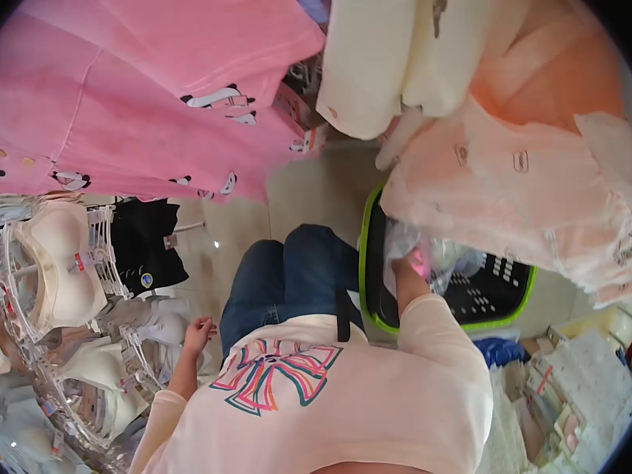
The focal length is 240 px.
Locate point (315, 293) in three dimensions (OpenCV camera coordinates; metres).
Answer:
(0.000, 0.117, 0.499)

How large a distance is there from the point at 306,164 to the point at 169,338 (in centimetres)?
80.8

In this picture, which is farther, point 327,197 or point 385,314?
point 327,197

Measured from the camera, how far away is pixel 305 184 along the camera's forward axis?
3.060 feet

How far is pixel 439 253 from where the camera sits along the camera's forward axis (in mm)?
705

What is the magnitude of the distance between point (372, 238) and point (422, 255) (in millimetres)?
240

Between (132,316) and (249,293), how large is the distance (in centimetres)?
57.6

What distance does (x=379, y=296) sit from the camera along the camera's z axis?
533mm

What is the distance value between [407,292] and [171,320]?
74.2 cm

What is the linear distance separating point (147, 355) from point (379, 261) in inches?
35.33

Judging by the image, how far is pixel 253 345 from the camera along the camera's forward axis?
316 millimetres

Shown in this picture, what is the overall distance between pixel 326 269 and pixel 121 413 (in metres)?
0.746

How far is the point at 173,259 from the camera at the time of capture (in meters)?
0.740

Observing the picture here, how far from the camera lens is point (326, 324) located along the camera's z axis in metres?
0.426

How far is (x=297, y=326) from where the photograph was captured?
0.424 m

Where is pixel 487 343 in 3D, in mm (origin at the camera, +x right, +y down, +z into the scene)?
(789, 469, 820)

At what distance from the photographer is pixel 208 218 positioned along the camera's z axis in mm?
1088

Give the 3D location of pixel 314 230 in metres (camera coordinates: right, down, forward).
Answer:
(-0.004, -0.017, 0.641)

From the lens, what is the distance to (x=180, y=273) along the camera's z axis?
2.486 ft
